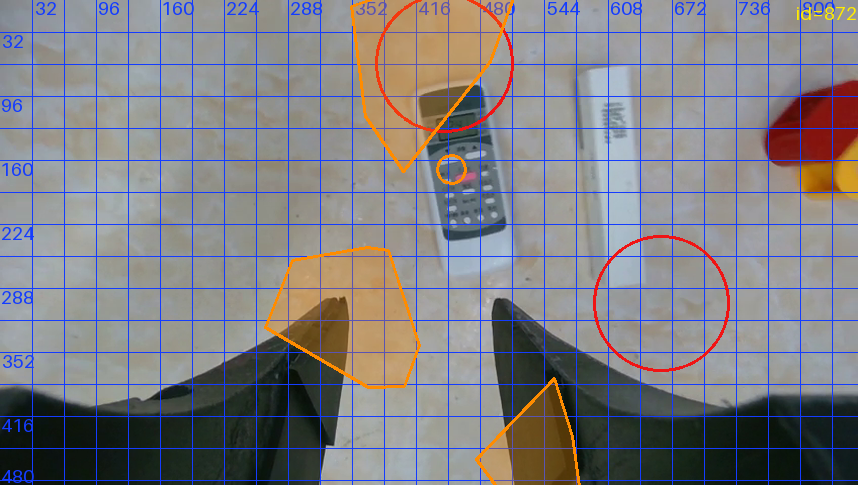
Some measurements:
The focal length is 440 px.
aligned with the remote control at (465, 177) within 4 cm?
No.
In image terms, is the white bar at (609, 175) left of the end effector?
No.
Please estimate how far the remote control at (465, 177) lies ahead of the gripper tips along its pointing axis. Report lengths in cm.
To be level with the remote control at (465, 177), the gripper must still advance 14.9 cm.
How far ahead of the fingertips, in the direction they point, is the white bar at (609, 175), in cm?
The forward offset of the white bar at (609, 175) from the gripper's fingertips along the approach axis is 15.0 cm.
